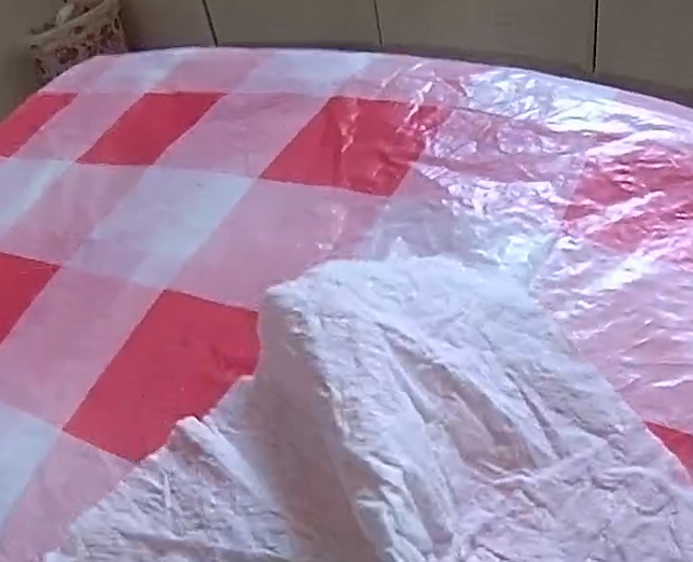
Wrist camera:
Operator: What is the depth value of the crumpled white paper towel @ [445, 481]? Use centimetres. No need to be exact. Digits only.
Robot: 13
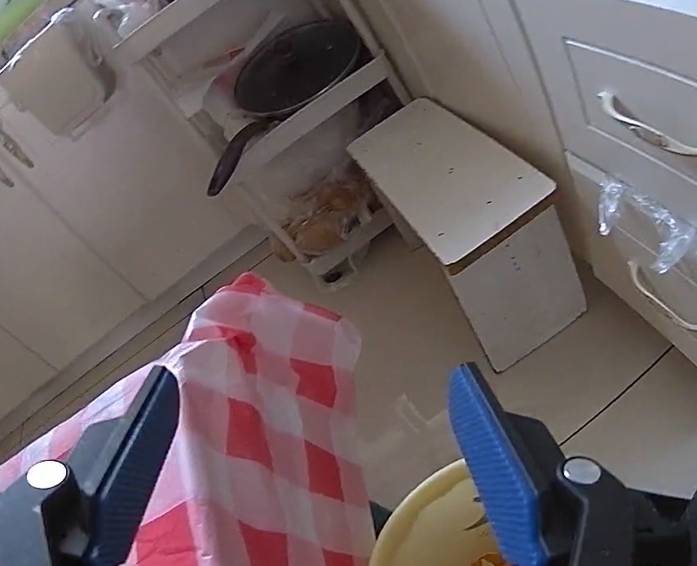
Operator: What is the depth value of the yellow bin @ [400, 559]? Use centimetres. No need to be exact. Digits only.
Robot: 40
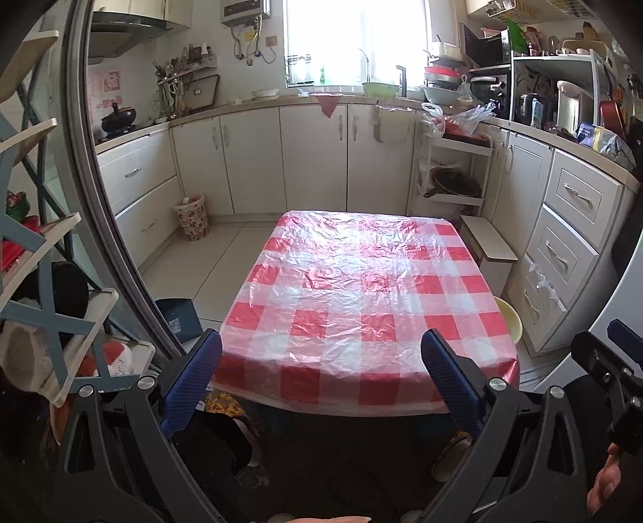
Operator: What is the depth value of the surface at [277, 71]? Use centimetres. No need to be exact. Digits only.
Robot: 142
